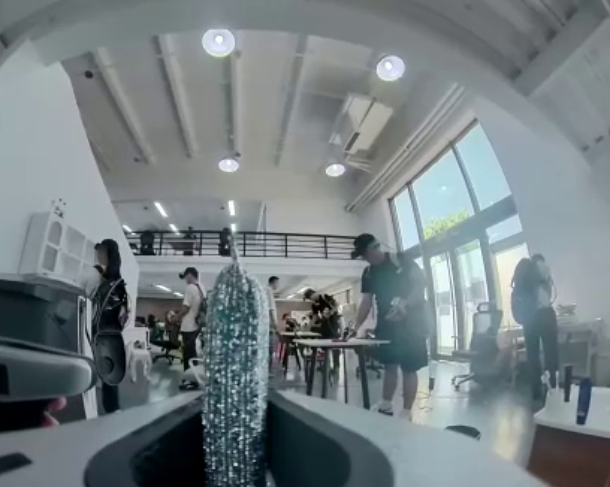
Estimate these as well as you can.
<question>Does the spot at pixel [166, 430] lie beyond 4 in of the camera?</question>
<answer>no</answer>
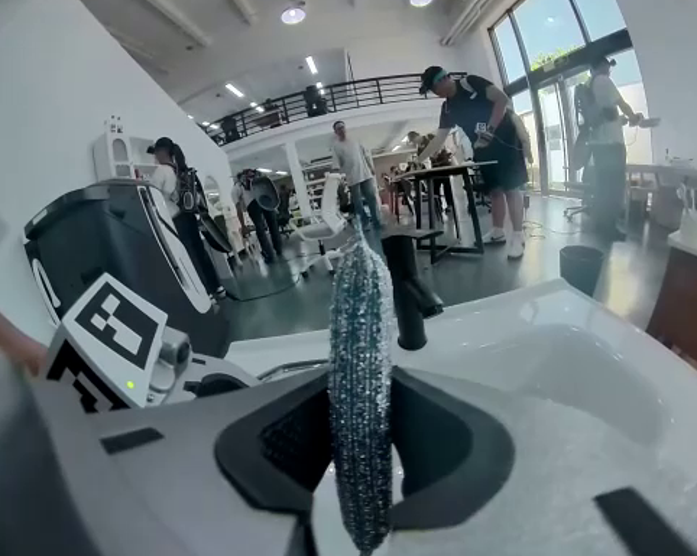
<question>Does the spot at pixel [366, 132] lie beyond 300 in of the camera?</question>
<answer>no</answer>
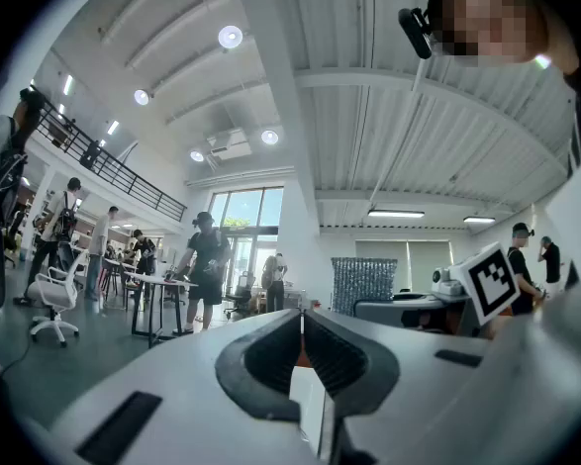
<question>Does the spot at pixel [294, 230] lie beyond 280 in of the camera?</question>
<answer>no</answer>
